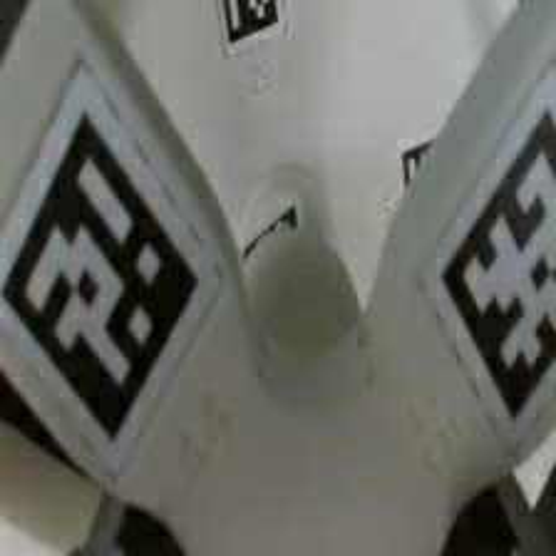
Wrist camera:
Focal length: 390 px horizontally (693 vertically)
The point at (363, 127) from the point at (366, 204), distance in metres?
roughly 0.019 metres
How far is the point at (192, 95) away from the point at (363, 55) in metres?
Estimated: 0.070 metres.
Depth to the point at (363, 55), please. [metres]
The camera is 0.159 metres from the point at (363, 55).
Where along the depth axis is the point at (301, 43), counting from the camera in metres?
It's roughly 0.158 metres from the lens.
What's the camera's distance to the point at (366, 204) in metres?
Roughly 0.171 metres.
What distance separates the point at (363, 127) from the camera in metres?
0.165 metres.
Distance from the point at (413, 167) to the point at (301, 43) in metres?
I get 0.056 metres.
